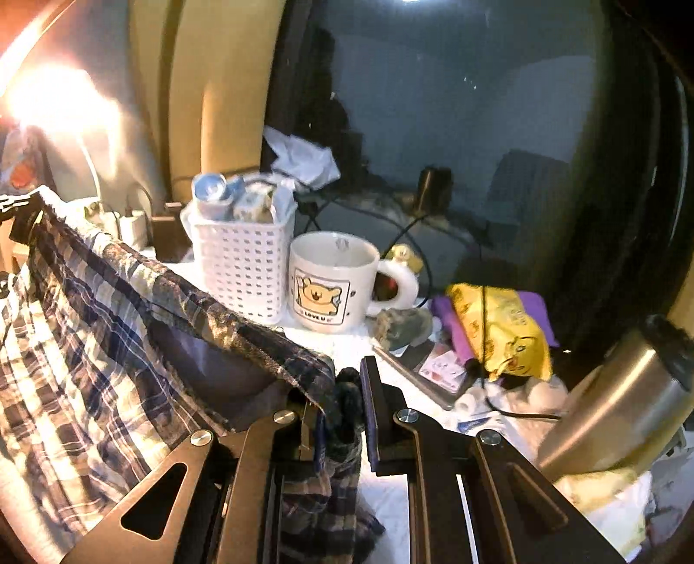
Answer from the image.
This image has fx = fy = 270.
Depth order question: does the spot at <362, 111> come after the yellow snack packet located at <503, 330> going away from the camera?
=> Yes
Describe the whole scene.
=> A gripper with two black jaws is at a plaid cloth on the left side of a cluttered white surface. Around it are a white basket with items in it, a white mug with a cartoon bear, a yellow packet, a metal flask and some cables. A bright light shines at the upper left, and there is a dark window-like pane behind the clutter.
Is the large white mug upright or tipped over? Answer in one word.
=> Upright
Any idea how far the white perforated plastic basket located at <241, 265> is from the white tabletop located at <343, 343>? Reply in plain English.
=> Between the white perforated plastic basket located at <241, 265> and the white tabletop located at <343, 343>, the distance is 129 mm.
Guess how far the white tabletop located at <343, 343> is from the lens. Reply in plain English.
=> From the viewpoint of this photo, the white tabletop located at <343, 343> is 275 mm away.
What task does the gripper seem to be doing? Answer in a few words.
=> Handling a plaid cloth
